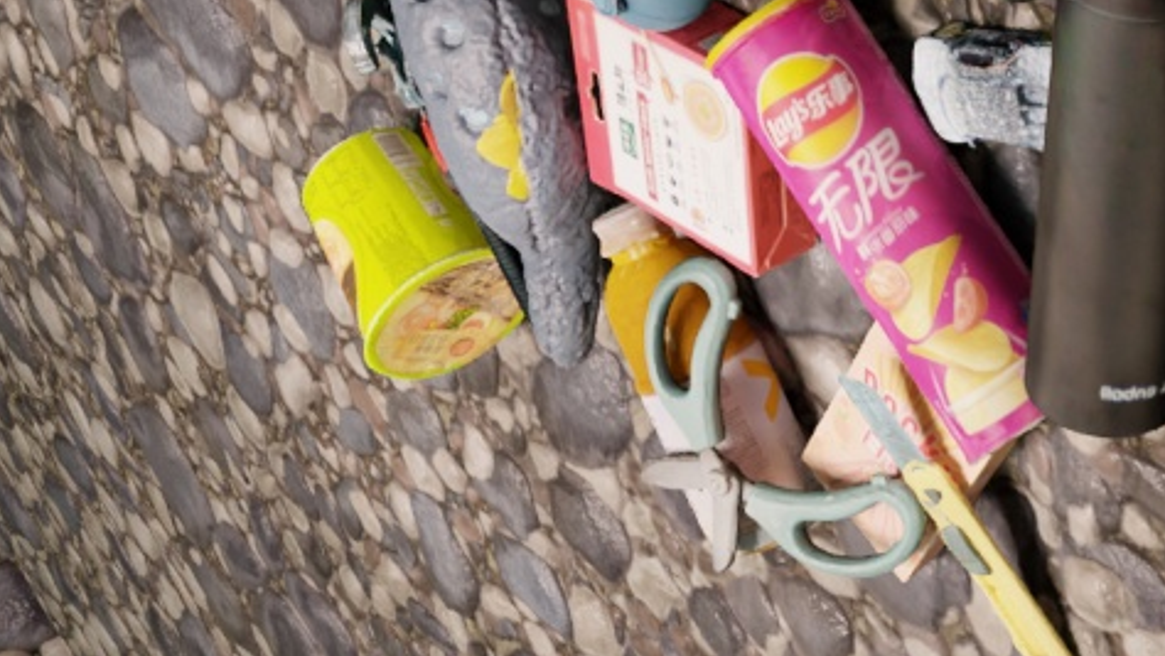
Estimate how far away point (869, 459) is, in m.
1.06
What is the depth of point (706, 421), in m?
1.08
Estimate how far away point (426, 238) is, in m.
1.28
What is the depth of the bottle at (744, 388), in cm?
116.1
